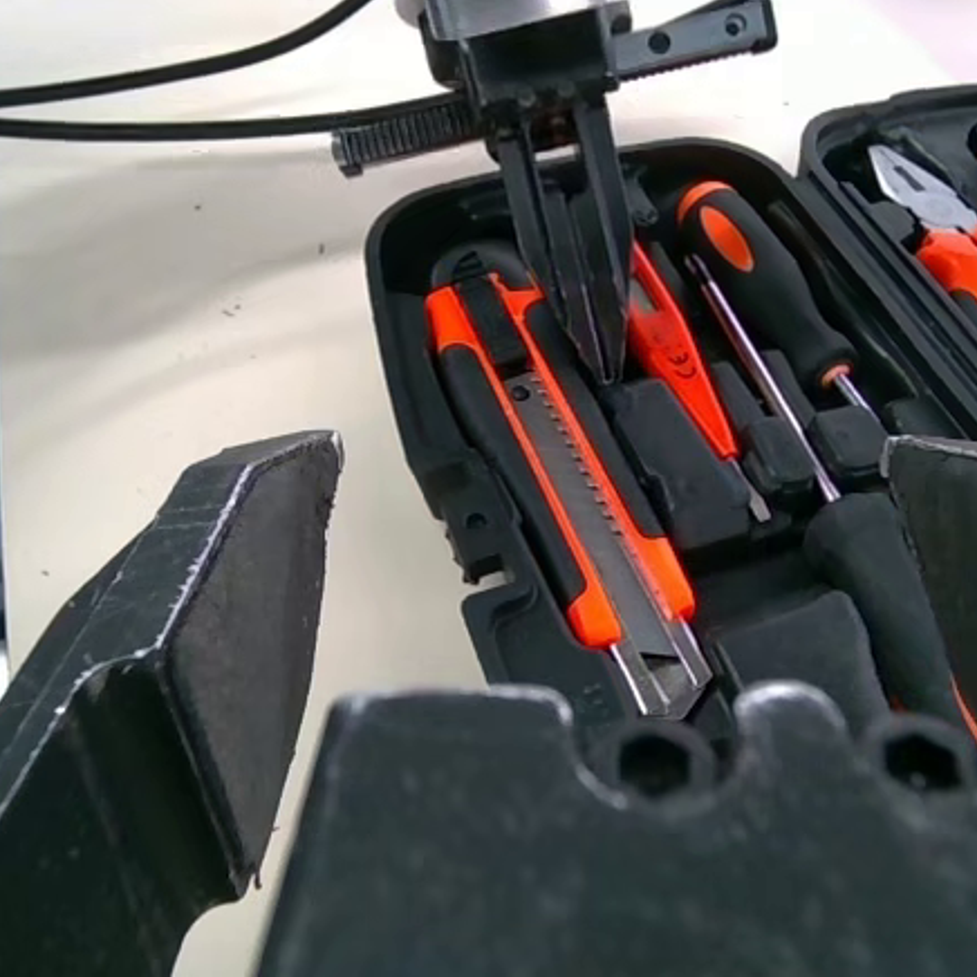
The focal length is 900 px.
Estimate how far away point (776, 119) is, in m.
0.358
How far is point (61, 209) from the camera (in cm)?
30.6
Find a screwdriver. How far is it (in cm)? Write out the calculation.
Pixel: (724, 227)
Edges: (751, 326), (805, 283)
Apparent span = sqrt((805 - 751)^2 + (326 - 283)^2) = 69 px
Physical span ≈ 2.1 cm
Distance = focal length * physical span / apparent span = 900 * 2.1 / 69 = 27.4 cm
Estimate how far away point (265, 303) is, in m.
0.284
